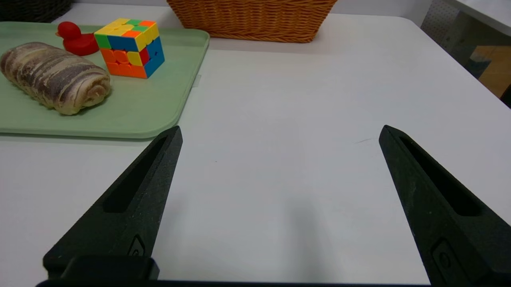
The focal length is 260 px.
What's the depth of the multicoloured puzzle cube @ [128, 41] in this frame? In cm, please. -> about 30.7 centimetres
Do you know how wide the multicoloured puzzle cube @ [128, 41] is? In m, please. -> about 0.075 metres
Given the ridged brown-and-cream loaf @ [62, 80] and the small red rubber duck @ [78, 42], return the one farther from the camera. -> the small red rubber duck
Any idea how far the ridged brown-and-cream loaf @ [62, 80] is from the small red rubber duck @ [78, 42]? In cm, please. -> about 14.2 centimetres
